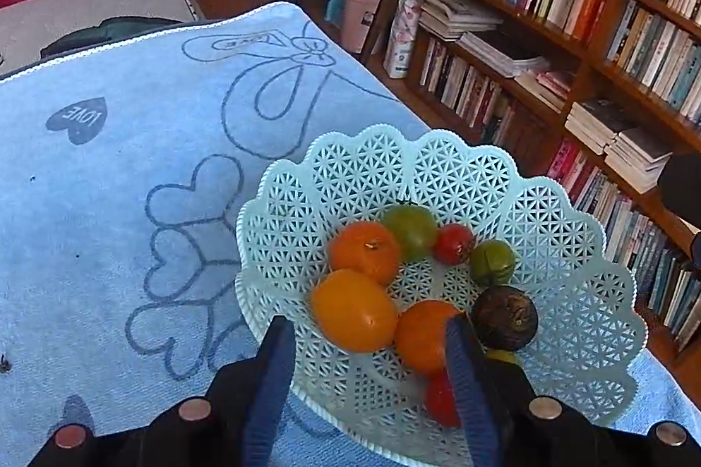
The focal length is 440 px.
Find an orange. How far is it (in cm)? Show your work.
Position in the image: (352, 308)
Edges: (322, 281), (387, 346)
Size in the image = √((387 − 322)² + (346 − 281)²) = 92 px
True size ≈ 4.3 cm
Depth = focal length × true size ÷ size in the image = 440 × 4.3 ÷ 92 = 20.6 cm
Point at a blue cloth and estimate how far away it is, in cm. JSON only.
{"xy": [46, 222], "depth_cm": 23.9}
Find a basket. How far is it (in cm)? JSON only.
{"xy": [591, 334], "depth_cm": 21.7}
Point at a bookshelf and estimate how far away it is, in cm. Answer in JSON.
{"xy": [599, 75], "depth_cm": 116.8}
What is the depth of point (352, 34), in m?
2.111
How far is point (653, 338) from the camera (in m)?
1.120
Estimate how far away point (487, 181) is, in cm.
28.4
